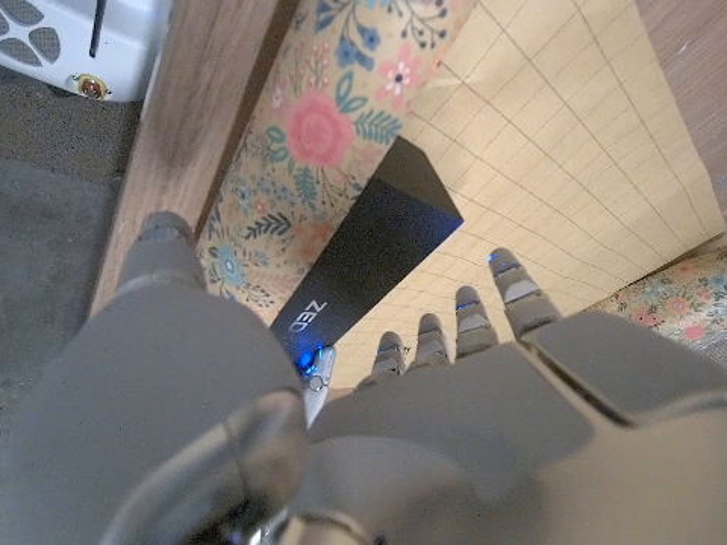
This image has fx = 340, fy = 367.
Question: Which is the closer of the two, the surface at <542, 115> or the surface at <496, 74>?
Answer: the surface at <496, 74>

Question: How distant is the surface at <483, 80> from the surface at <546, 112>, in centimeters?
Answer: about 6 centimeters

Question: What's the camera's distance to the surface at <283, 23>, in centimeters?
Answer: about 14 centimeters

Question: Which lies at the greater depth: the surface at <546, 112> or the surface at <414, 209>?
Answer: the surface at <546, 112>

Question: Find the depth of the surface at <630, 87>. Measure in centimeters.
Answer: about 22 centimeters

